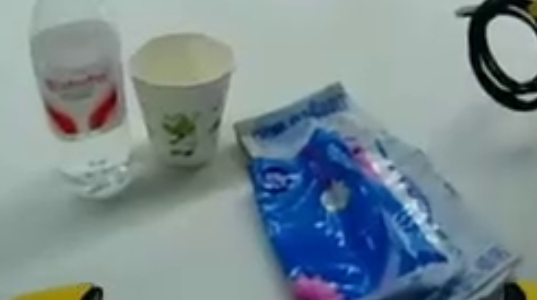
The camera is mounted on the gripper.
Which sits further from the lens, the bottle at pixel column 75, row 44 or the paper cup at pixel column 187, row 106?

The paper cup

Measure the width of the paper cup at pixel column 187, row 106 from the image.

Roughly 57 mm

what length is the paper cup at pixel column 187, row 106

Roughly 95 mm

